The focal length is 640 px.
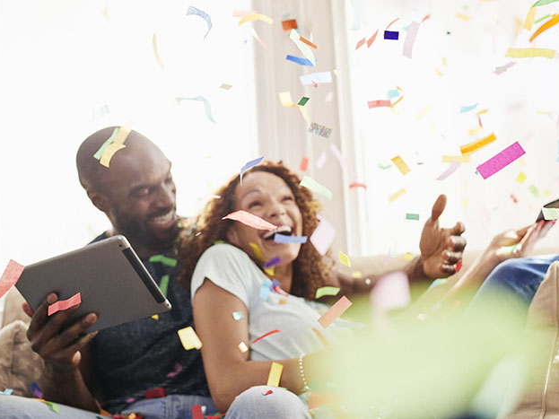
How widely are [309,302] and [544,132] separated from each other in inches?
39.2

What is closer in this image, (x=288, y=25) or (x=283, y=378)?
(x=283, y=378)

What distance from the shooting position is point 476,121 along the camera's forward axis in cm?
211

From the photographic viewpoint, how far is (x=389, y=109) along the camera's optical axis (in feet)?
7.16

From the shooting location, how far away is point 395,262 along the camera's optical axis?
1.69 m

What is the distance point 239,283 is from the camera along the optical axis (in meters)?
1.42

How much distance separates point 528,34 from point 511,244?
86 cm

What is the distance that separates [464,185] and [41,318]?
1.37m

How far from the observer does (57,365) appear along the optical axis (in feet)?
4.28

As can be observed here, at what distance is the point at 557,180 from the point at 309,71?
0.87m

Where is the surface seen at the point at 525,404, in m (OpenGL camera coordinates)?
(0.41, -0.33, -1.09)

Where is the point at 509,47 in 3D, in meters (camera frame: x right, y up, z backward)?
(0.74, 0.52, -2.08)

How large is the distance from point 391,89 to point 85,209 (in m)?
1.11

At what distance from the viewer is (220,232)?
1.60 m

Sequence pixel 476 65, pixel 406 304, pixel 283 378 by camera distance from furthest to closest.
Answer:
pixel 476 65, pixel 406 304, pixel 283 378

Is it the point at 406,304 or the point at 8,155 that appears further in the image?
the point at 8,155

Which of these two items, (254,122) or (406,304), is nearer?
(406,304)

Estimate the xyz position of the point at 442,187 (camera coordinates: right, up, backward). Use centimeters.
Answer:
(53, 7, -209)

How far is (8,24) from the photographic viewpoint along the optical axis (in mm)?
2260

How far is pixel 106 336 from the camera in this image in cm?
155

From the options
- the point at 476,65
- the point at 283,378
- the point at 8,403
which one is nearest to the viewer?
the point at 8,403

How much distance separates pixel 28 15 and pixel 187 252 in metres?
1.20

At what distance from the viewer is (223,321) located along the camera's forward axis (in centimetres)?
135
